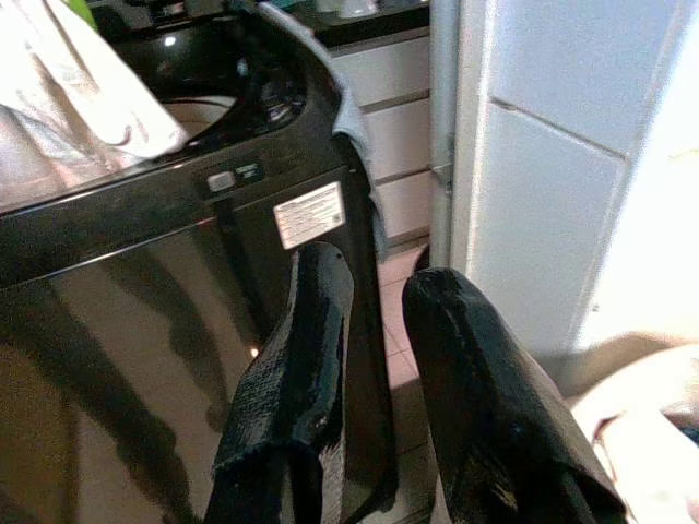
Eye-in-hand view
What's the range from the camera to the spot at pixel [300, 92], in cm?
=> I'd say 38.6 centimeters.
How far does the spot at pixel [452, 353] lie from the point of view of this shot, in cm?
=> Looks like 7.1 centimeters.
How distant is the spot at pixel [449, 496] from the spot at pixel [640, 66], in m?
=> I get 0.225 meters.
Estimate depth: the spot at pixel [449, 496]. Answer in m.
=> The camera is 0.069 meters from the spot at pixel [449, 496].
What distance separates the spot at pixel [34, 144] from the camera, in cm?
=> Looks like 37.0 centimeters.
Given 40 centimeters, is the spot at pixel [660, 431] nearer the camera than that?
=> Yes.
